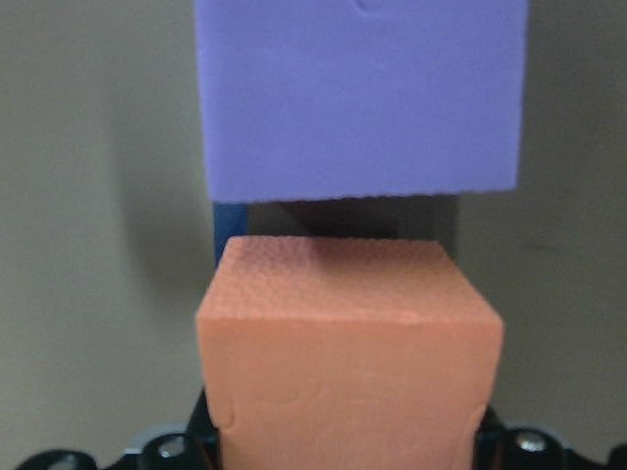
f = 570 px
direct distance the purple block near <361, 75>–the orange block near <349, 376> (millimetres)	55
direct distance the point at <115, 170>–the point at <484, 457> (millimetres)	124
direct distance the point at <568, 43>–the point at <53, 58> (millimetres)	143
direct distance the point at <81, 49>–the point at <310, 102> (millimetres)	90
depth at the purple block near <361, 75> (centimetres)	10.2
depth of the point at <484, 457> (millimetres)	104
